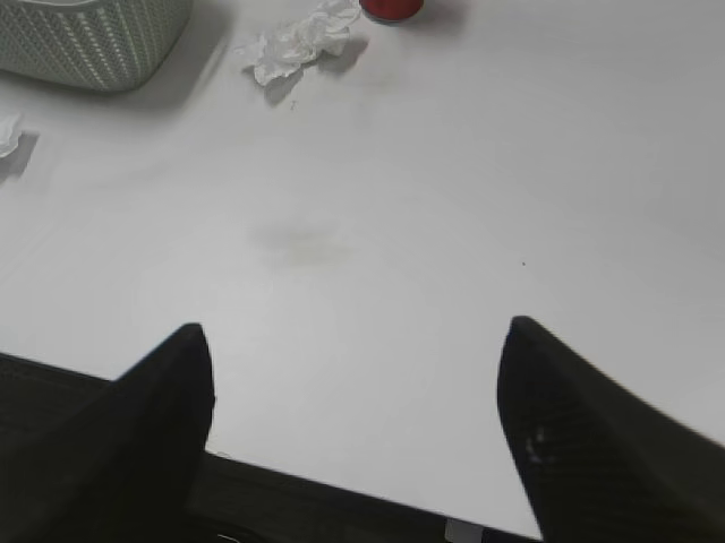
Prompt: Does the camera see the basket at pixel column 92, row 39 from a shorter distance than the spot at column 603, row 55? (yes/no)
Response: Yes

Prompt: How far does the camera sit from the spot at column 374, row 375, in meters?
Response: 0.318 meters

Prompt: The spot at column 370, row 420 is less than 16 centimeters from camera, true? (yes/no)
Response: No

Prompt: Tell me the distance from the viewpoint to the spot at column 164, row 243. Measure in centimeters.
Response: 35.4 centimeters

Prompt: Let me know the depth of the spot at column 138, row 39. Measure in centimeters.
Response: 37.0 centimeters

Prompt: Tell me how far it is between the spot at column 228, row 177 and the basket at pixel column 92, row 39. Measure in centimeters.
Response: 11.6 centimeters

